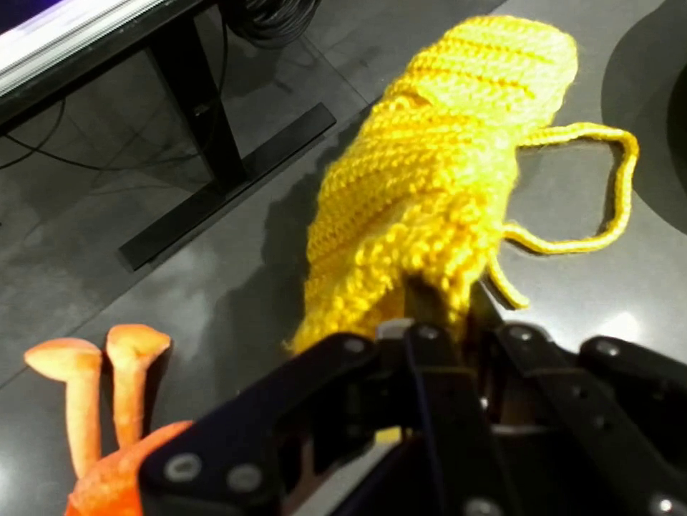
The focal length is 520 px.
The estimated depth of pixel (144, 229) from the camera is 47.3 inches.
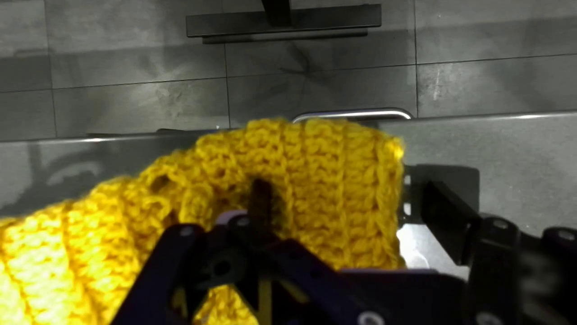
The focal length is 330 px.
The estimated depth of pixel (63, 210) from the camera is 5.6 inches.
